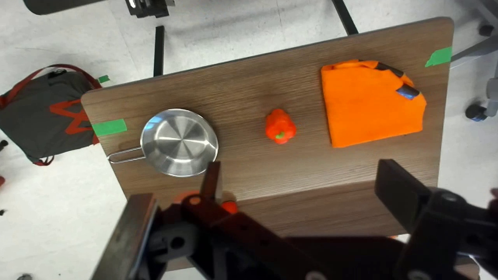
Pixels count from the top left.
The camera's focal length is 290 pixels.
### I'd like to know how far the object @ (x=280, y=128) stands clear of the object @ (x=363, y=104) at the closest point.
approx. 7 cm

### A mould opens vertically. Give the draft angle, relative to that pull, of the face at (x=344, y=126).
approx. 88 deg

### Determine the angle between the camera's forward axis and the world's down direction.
approx. 26 deg

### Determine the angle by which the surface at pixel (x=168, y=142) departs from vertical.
approx. 79 deg

